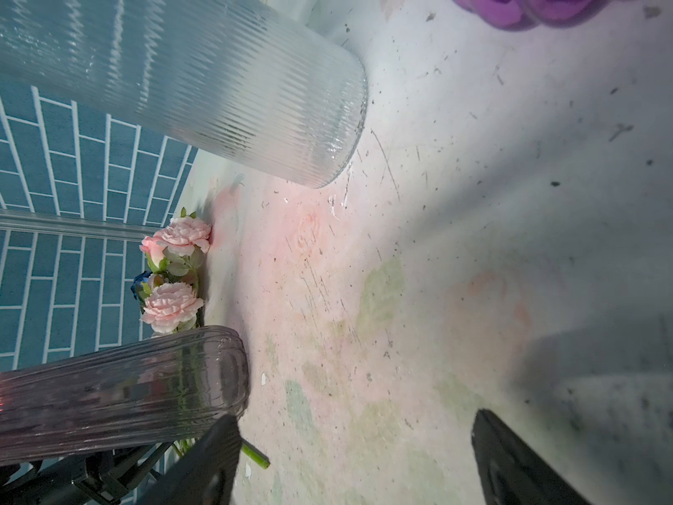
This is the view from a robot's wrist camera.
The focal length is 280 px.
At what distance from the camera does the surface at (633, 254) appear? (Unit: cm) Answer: 8.1cm from the camera.
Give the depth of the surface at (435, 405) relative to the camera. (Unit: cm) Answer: The depth is 12.7cm.
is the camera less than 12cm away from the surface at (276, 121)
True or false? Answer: false
